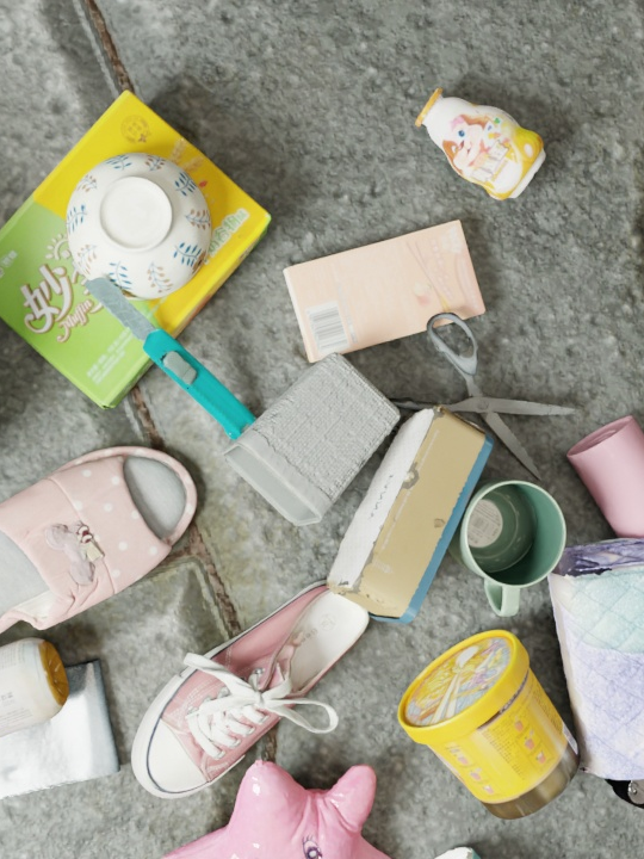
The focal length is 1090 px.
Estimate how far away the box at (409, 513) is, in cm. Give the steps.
Edge pixels: (457, 415), (366, 611)
Actual size parallel to the image plane ≈ 17.5 cm
Apparent size = sqrt((457 - 366)^2 + (611 - 415)^2) = 216 px
Distance = focal length * actual size / apparent size = 1090 * 17.5 / 216 = 88.3 cm
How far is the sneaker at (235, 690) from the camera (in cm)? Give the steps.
Edge pixels: (130, 754), (369, 620)
Actual size parallel to the image plane ≈ 22.4 cm
Apparent size = sqrt((369 - 130)^2 + (754 - 620)^2) = 274 px
Distance = focal length * actual size / apparent size = 1090 * 22.4 / 274 = 89.1 cm
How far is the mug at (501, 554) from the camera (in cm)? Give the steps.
Edge pixels: (560, 508), (486, 598)
Actual size parallel to the image plane ≈ 9.6 cm
Apparent size = sqrt((560 - 486)^2 + (598 - 508)^2) = 117 px
Distance = focal length * actual size / apparent size = 1090 * 9.6 / 117 = 89.4 cm
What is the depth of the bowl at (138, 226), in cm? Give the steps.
Edge pixels: (65, 226), (212, 226)
Actual size parallel to the image plane ≈ 11.2 cm
Apparent size = 212 - 65 = 147 px
Distance = focal length * actual size / apparent size = 1090 * 11.2 / 147 = 83.0 cm
